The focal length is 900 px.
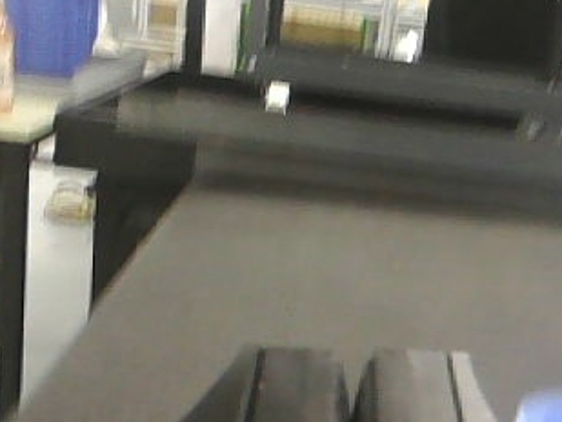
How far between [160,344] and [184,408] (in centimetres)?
8.4

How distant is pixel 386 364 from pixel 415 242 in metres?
0.723

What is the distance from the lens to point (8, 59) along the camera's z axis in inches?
55.40

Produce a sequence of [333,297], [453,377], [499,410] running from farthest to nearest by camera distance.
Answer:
1. [333,297]
2. [499,410]
3. [453,377]

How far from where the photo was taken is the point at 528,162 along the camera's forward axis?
97.8 centimetres

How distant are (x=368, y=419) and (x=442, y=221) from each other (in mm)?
808

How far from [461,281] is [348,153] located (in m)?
0.263

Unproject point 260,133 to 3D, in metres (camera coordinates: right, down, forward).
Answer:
(-0.022, -0.086, 1.005)

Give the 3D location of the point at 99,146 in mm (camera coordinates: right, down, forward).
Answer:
(-223, -80, 1123)

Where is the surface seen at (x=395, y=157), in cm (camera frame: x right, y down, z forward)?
(12.3, -5.8, 95.8)

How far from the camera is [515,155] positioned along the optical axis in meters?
0.990

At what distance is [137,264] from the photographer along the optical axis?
735 mm

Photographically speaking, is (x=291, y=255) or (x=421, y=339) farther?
(x=291, y=255)

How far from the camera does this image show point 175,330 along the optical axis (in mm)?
602

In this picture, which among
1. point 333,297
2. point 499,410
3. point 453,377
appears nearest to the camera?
point 453,377

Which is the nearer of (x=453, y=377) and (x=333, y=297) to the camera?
(x=453, y=377)

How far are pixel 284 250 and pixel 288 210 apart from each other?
4.47 inches

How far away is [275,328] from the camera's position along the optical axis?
2.037 ft

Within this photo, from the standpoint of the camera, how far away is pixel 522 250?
835mm

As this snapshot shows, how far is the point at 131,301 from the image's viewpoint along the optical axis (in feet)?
2.131

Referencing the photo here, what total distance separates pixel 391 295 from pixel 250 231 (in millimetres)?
178

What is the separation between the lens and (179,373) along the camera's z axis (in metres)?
0.539
